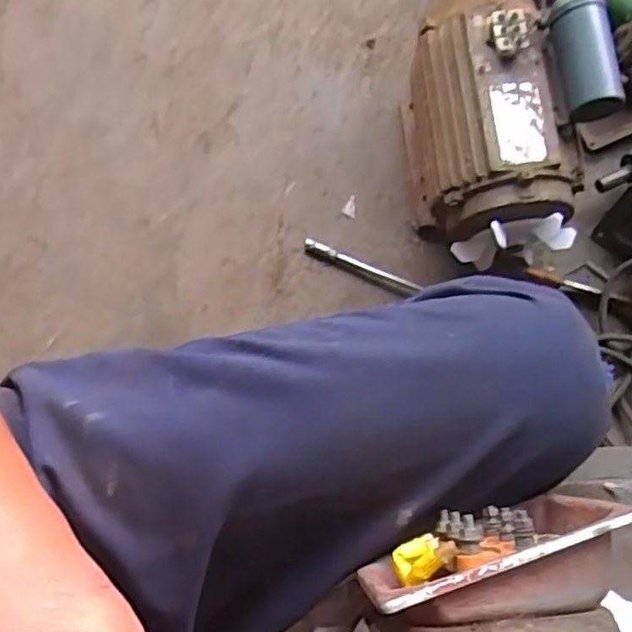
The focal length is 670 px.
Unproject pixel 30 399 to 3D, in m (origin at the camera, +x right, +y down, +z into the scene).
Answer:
(-0.149, 0.044, 0.358)

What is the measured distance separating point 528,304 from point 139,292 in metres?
0.567

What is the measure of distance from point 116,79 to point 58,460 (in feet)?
2.179

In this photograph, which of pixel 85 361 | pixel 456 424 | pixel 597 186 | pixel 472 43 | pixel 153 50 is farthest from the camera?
pixel 153 50

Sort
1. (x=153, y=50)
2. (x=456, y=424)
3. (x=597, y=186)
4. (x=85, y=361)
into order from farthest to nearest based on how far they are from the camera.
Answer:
1. (x=153, y=50)
2. (x=597, y=186)
3. (x=85, y=361)
4. (x=456, y=424)

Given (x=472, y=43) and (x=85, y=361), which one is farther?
(x=472, y=43)

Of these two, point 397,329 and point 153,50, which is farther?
point 153,50

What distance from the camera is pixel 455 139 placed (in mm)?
710

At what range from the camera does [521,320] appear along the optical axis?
0.345 metres

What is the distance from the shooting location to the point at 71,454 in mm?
343

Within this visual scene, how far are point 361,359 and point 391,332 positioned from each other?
0.026 meters

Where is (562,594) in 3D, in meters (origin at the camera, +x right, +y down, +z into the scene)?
(0.102, 0.115, 0.265)

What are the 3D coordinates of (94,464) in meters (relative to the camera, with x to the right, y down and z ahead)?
(-0.110, 0.075, 0.340)

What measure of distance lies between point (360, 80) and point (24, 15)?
46.4 centimetres

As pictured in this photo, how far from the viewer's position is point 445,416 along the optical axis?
328 mm

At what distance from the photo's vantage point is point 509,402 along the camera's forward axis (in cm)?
32.8

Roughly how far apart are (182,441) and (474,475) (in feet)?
0.487

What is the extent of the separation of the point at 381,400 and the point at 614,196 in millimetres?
593

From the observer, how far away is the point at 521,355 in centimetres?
33.3

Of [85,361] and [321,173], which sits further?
[321,173]

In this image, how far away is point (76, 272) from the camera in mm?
822

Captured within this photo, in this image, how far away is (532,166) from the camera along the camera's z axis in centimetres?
66.1

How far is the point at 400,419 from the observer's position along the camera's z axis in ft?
1.081
